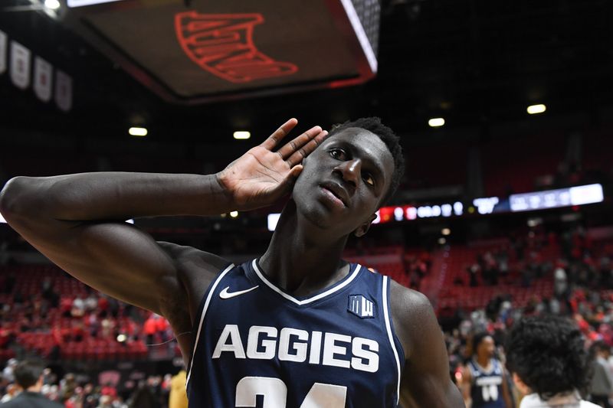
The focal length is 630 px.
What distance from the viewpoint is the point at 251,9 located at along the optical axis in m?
5.16

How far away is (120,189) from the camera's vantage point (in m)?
1.69

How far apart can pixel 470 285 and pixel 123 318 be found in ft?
33.1

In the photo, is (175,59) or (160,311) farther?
(175,59)

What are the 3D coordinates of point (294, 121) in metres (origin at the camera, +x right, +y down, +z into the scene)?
(-0.04, -0.24, 1.87)

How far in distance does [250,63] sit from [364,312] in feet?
15.5

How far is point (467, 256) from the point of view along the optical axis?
21.6 meters

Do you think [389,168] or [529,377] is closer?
[389,168]

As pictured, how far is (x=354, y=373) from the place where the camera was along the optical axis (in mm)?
1563

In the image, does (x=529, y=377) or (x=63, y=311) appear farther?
(x=63, y=311)

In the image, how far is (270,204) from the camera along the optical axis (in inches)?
68.9

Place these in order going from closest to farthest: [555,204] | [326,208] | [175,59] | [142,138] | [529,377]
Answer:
[326,208], [529,377], [175,59], [555,204], [142,138]

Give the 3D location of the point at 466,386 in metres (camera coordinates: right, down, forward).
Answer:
(1.58, 1.80, 6.24)

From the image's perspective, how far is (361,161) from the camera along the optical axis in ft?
5.64

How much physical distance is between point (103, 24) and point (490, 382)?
4748mm

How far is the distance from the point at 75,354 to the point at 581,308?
11.4 metres

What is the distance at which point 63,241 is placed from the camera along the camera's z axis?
1.66 meters

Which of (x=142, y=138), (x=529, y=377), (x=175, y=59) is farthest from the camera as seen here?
(x=142, y=138)

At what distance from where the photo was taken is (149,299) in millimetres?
1780

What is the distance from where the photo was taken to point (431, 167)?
23609 mm

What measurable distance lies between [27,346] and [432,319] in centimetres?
1506

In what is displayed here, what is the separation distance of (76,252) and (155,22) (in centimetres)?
405

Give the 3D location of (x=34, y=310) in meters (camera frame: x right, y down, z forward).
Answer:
(-7.27, 2.84, 16.89)
